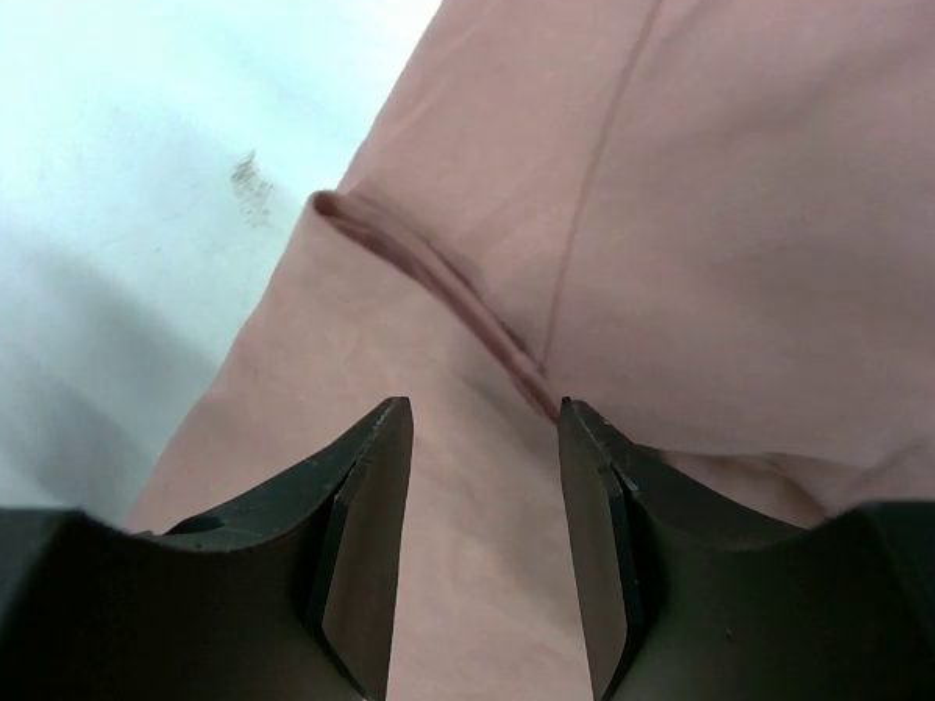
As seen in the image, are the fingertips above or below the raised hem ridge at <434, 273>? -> In the image, the fingertips are below the raised hem ridge at <434, 273>.
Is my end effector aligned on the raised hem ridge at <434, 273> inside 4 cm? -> Yes
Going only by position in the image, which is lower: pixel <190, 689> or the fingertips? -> In the image, pixel <190, 689> appears lower than the fingertips.
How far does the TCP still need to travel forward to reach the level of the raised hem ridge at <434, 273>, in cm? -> Something like 5.6 cm.
